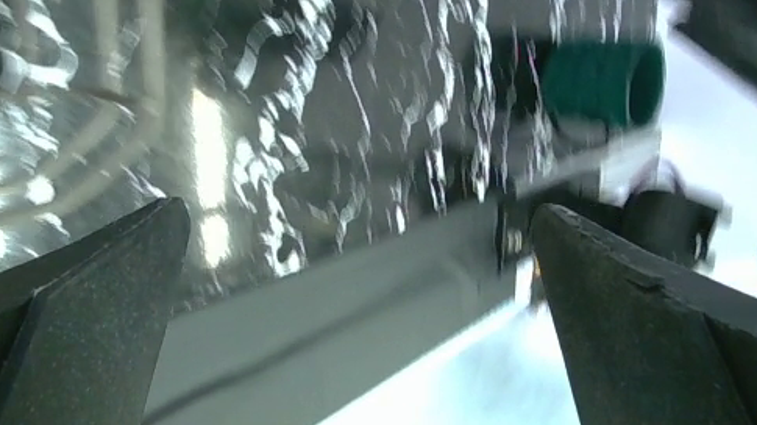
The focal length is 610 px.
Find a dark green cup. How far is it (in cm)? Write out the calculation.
Location: (609, 83)
Endpoints: (542, 85), (664, 85)
Size in the image = 664 - 542 = 122 px
Physical size ~ 11.6 cm
Depth = focal length * physical size / size in the image = 610 * 11.6 / 122 = 58.0 cm
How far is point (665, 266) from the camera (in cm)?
10.2
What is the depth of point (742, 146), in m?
0.765
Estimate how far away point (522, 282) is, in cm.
60.0
